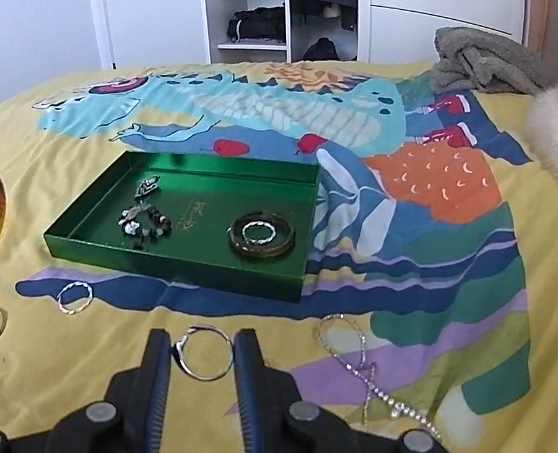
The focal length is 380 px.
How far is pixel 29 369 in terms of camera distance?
0.275 m

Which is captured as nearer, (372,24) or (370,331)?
(370,331)

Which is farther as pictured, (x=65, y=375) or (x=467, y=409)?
(x=65, y=375)

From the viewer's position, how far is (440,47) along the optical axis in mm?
881

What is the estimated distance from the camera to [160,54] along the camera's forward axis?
232.0 centimetres

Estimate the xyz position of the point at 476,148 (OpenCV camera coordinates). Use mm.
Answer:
(310, -118, 523)

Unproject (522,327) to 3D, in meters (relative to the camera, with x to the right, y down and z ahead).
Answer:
(0.201, 0.076, 0.254)

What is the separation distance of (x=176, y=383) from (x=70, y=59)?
8.607ft

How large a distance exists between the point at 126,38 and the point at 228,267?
2587mm

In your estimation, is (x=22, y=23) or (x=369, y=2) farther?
(x=22, y=23)

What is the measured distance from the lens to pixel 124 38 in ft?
7.562

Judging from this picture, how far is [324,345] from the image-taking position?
1.034ft

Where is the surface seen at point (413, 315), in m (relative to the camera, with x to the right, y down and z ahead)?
(0.128, 0.080, 0.335)

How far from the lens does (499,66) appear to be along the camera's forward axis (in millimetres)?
683

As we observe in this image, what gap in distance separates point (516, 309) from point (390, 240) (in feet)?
0.581

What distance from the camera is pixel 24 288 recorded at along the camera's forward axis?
35.7cm

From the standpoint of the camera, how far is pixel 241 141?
642mm

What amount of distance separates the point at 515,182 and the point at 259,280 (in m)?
0.331

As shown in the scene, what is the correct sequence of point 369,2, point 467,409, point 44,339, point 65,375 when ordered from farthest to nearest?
point 369,2, point 44,339, point 65,375, point 467,409

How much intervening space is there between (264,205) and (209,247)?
0.104m

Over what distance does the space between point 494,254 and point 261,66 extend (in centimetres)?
102.2

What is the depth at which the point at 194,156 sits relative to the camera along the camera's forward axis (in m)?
0.543

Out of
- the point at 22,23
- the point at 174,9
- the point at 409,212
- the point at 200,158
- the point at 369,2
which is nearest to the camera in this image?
the point at 409,212
